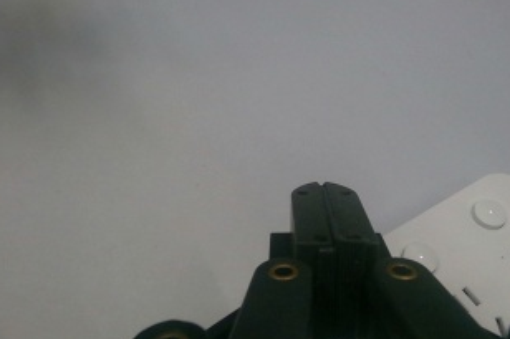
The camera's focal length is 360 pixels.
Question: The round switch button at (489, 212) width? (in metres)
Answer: 0.015

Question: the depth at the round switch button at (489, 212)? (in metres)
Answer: 0.159

